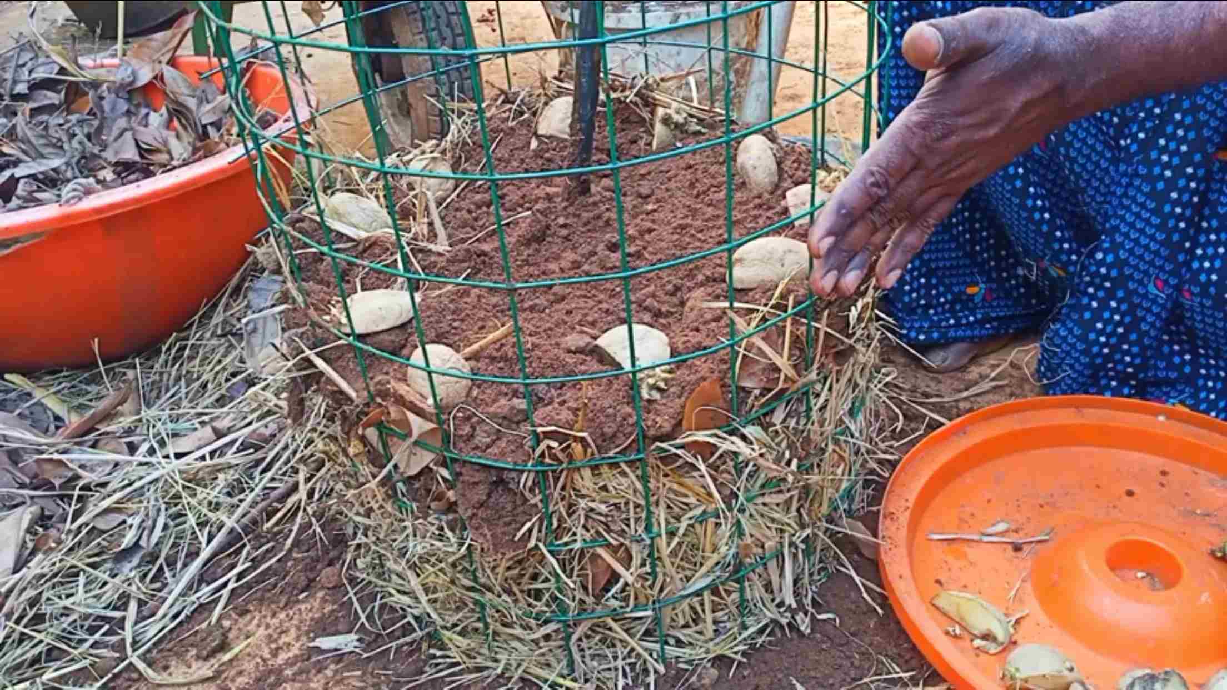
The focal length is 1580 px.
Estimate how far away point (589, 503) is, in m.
0.789
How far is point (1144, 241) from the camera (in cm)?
94.6
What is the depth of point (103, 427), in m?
1.058
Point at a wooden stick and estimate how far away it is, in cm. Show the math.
Position in the image: (990, 538)
Opposite edges: (927, 535), (1051, 538)
Span in the image = √((1051 - 927)² + (538 - 535)²) = 124 px
Real span ≈ 7.2 cm
Distance from the camera = focal length × real span / span in the image = 1580 × 7.2 / 124 = 91.7 cm
